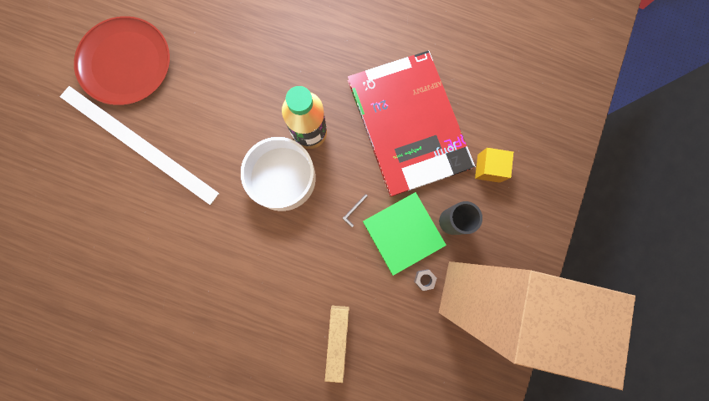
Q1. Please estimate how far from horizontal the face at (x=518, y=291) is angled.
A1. 90 degrees

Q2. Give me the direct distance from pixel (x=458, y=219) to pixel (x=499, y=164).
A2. 9.3 cm

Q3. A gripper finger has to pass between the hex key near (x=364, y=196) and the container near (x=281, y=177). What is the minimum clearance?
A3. 5.6 cm

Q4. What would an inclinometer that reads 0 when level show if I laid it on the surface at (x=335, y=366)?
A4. 0 degrees

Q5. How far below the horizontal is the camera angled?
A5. 82 degrees

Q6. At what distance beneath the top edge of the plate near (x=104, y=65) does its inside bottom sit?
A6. 0.8 cm

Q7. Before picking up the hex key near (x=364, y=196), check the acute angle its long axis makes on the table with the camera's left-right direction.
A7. 47 degrees

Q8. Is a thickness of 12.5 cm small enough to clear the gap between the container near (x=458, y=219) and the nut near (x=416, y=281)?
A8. no

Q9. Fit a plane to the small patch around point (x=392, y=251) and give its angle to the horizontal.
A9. 0 degrees

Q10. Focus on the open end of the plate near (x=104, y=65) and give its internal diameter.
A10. 13.2 cm

